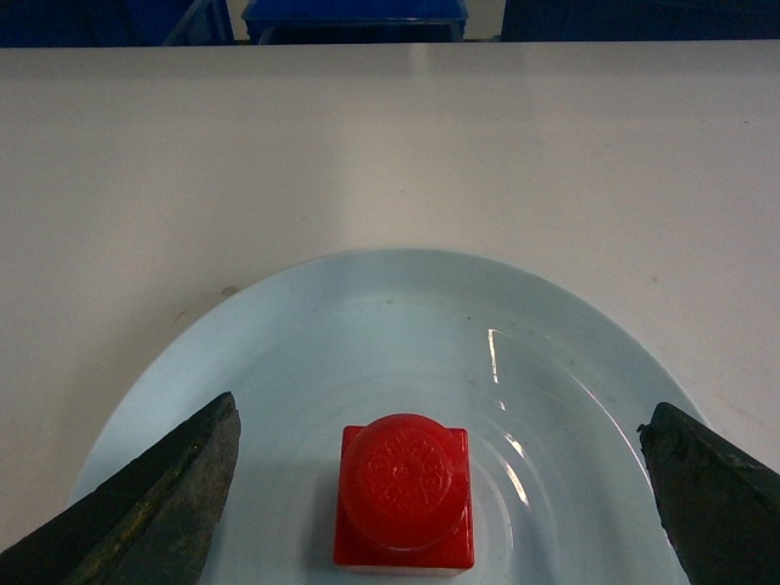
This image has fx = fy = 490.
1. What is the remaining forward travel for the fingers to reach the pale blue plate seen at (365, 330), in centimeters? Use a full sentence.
Ignoring sideways offset, the pale blue plate seen at (365, 330) is ahead of the fingertips along the tool axis by 6.9 cm.
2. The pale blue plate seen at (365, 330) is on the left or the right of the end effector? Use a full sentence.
The lateral correction needed for the pale blue plate seen at (365, 330) is to the left.
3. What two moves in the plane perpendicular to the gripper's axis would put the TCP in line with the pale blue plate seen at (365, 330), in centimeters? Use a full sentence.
The in-plane displacement from the gripper axis to the pale blue plate seen at (365, 330) amounts to 2.3 cm left and 2.6 cm down.
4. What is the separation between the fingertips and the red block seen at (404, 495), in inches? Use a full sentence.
Distance from the claw tips to the red block seen at (404, 495) is estimated at 0.7 in.
